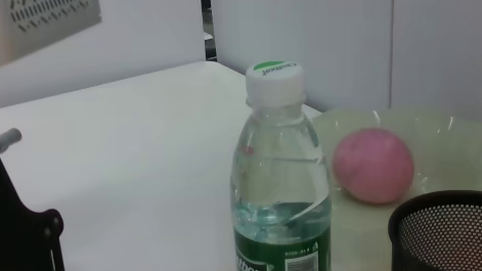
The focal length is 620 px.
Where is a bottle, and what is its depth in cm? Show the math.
Location: (279, 178)
Endpoints: (231, 208), (329, 201)
Size in pixels = √((329 - 231)² + (208 - 201)²) = 98 px
Real size ≈ 5.7 cm
Depth = focal length × real size / size in pixels = 620 × 5.7 / 98 = 36.1 cm
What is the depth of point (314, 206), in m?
0.352
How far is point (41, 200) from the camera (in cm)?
60.2
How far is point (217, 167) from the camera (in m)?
0.634
